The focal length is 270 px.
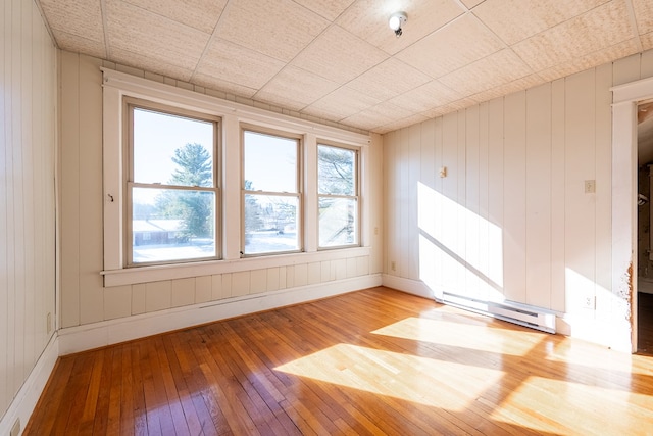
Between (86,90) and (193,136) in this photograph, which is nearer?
(86,90)

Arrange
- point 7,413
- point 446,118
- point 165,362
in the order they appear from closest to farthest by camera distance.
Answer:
1. point 7,413
2. point 165,362
3. point 446,118

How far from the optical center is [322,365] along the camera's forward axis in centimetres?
218

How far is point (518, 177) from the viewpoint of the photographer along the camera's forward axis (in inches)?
121

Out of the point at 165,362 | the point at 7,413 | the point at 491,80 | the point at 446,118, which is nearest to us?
the point at 7,413

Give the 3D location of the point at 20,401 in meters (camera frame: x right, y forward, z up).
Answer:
(-1.68, 1.50, -1.01)

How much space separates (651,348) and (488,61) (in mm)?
2918

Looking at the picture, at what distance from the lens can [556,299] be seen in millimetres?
2795

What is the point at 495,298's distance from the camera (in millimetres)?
3244

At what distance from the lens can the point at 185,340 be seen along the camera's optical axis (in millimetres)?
2605

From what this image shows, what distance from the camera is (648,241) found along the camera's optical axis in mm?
4355

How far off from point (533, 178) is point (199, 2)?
343 centimetres

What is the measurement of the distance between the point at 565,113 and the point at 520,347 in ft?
7.61

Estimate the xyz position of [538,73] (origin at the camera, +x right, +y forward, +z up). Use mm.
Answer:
(2059, 2650, 1409)

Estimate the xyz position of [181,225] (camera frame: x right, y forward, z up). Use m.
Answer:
(-1.55, 2.91, -0.08)

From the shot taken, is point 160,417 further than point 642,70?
No

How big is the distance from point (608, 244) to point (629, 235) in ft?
0.52

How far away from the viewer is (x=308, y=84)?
292 cm

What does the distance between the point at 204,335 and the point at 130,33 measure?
2.68 m

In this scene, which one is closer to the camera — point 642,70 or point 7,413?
point 7,413

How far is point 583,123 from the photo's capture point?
2629 millimetres

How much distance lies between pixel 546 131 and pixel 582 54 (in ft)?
2.37

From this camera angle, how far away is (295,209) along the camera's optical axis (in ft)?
12.6
